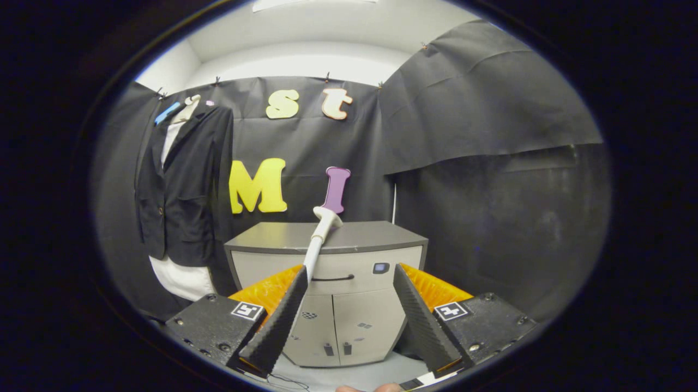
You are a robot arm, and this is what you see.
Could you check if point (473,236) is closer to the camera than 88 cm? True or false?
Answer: True
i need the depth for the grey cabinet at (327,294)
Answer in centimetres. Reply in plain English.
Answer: It's roughly 38.5 cm from the lens.
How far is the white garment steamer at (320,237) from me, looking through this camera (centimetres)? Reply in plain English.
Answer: Its depth is about 41.7 cm.
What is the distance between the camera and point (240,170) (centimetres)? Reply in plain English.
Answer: About 76.9 cm from the camera.
